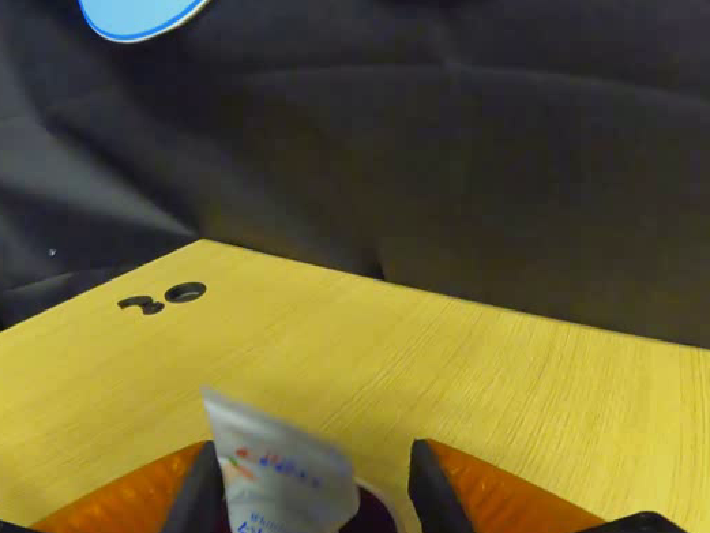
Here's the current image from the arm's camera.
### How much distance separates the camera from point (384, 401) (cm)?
31.9 cm

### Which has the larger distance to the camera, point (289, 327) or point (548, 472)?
Point (289, 327)

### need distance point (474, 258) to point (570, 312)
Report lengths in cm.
11.1 cm

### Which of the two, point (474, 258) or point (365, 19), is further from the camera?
Point (474, 258)

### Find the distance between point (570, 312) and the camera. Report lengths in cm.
37.8 cm

